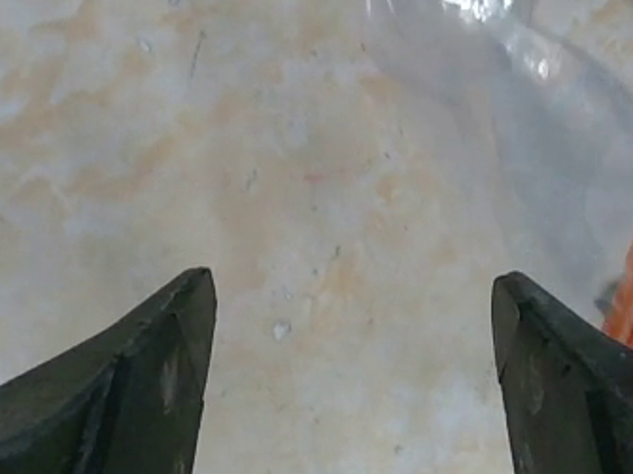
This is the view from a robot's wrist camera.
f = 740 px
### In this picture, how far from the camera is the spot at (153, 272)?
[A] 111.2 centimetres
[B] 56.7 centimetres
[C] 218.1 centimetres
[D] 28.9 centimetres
[D] 28.9 centimetres

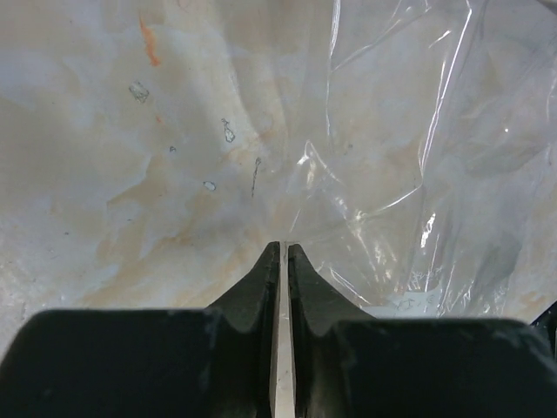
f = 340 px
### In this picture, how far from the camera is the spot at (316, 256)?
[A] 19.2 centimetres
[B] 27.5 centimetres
[A] 19.2 centimetres

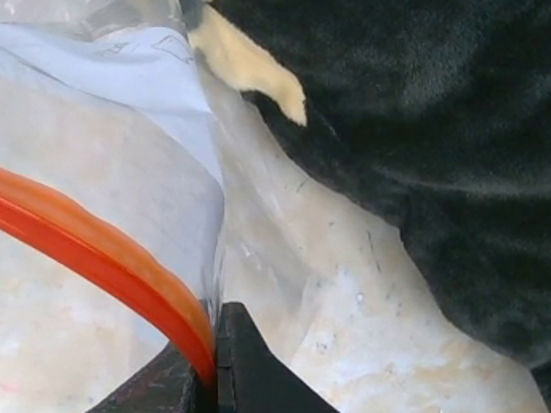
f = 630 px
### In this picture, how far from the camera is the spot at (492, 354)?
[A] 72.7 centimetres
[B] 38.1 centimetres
[B] 38.1 centimetres

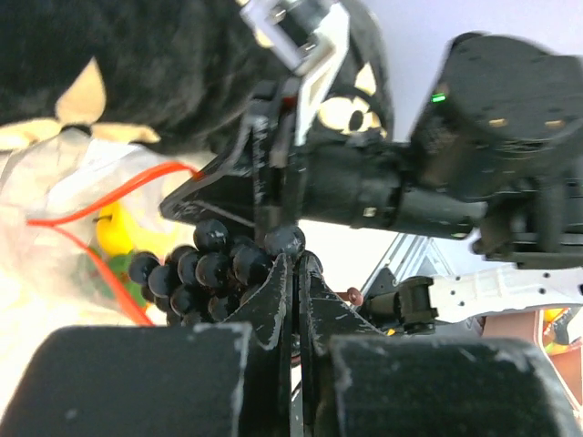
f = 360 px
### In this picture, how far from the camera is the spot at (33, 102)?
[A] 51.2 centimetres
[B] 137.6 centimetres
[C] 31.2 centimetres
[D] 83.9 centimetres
[C] 31.2 centimetres

